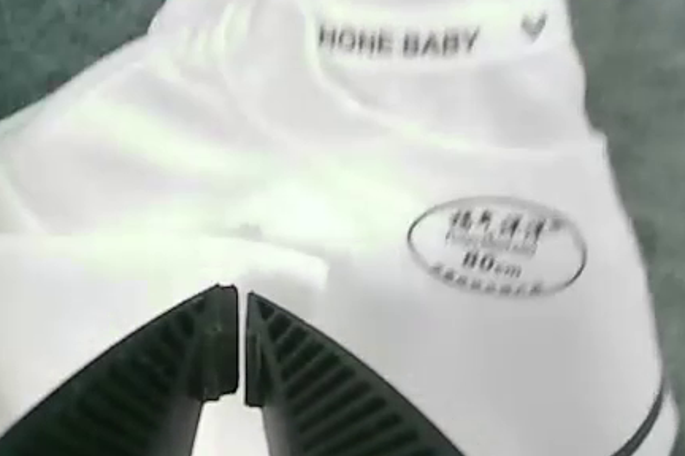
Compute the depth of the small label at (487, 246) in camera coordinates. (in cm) The small label at (487, 246) lies at roughly 14.5cm from the camera.
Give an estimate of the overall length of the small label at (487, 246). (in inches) Physically, the small label at (487, 246) is about 1.4in in length.
